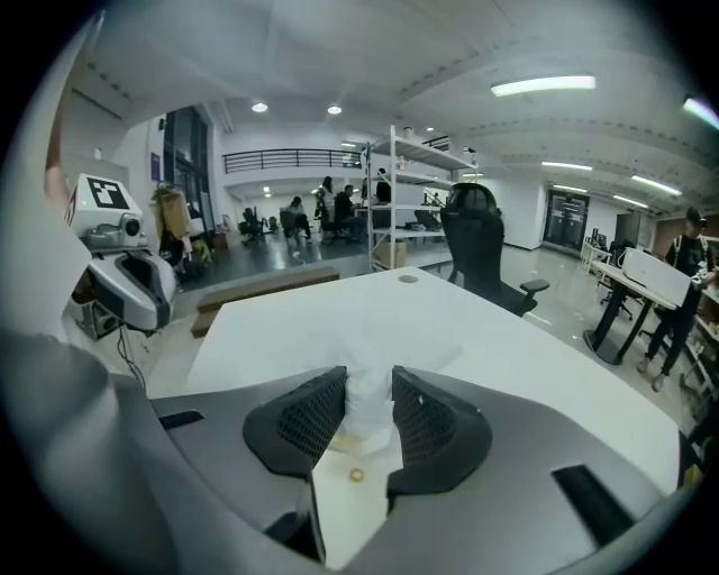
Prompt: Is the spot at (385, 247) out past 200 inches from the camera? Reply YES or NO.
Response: NO

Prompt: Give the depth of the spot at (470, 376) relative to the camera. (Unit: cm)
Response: 18.7 centimeters

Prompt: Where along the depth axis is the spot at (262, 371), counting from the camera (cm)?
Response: 20.2 centimeters

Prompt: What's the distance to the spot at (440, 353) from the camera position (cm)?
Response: 23.1 centimeters

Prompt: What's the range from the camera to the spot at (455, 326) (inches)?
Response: 11.2 inches

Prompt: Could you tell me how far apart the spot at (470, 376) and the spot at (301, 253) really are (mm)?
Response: 3258 millimeters

